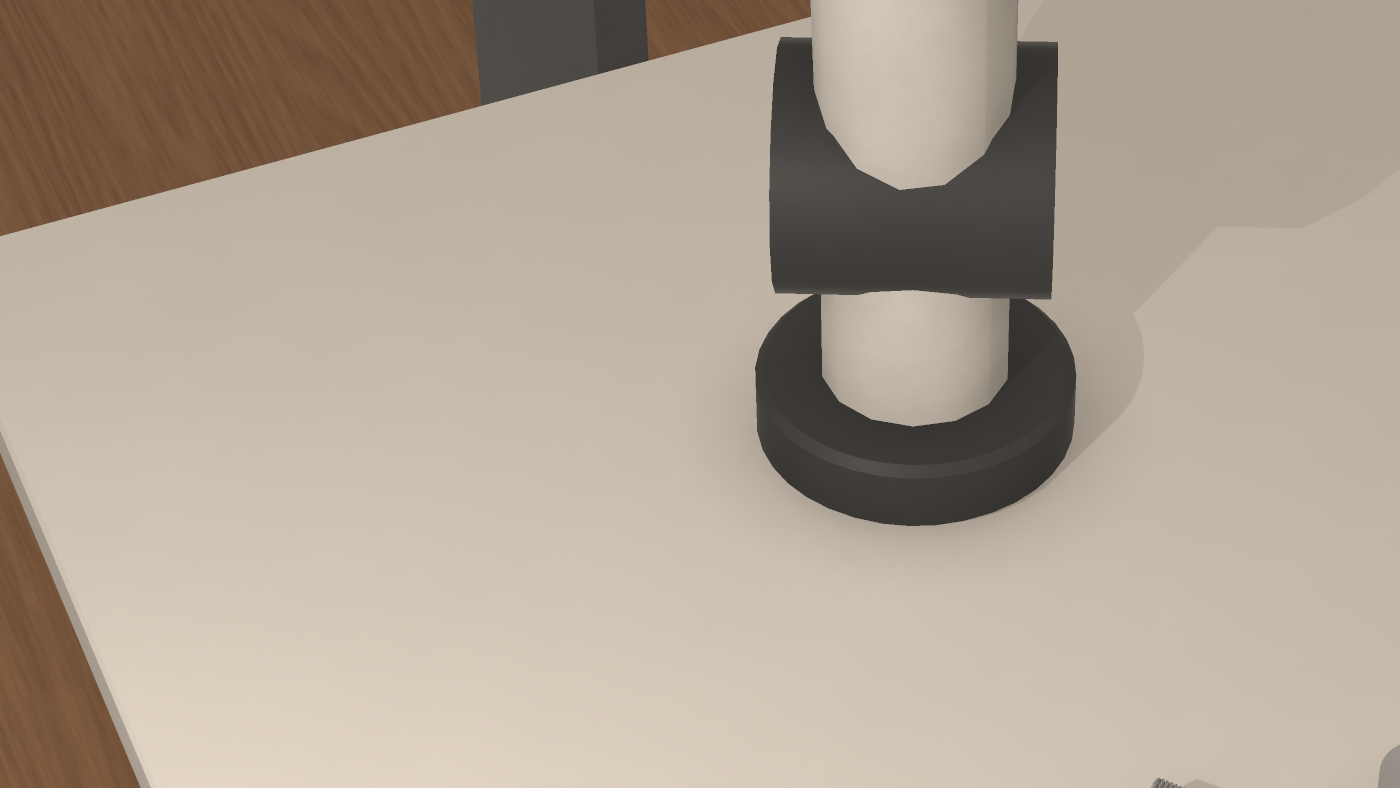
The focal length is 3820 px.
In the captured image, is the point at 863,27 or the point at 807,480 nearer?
the point at 863,27

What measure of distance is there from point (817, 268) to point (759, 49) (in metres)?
0.36

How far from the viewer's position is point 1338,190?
1.80 m

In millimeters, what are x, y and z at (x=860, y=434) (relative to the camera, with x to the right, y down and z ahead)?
(68, 17, 1627)

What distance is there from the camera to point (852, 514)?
1632 mm

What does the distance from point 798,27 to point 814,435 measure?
35.1cm

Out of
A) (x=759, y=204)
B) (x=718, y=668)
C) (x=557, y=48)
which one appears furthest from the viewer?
(x=557, y=48)

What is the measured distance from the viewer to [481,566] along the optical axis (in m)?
1.62

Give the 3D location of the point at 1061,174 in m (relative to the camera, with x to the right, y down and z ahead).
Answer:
(0.172, -0.104, 1.816)

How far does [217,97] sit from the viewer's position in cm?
324.4

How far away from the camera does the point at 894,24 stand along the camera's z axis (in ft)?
4.80

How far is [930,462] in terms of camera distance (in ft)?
5.29

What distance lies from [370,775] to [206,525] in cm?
17.1

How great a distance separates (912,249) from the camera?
155.1 cm

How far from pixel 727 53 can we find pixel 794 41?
1.047ft

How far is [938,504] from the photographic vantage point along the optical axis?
1620 mm

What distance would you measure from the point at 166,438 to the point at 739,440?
0.26 meters

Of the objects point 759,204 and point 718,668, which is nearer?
point 718,668

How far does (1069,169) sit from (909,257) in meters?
0.28

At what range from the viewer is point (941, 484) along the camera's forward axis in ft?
5.29

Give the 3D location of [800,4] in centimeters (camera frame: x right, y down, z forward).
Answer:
(8.7, -33.9, 331.9)

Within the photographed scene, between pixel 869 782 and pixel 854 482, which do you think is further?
pixel 854 482

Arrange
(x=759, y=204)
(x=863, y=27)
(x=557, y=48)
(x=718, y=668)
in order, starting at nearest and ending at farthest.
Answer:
(x=863, y=27) < (x=718, y=668) < (x=759, y=204) < (x=557, y=48)
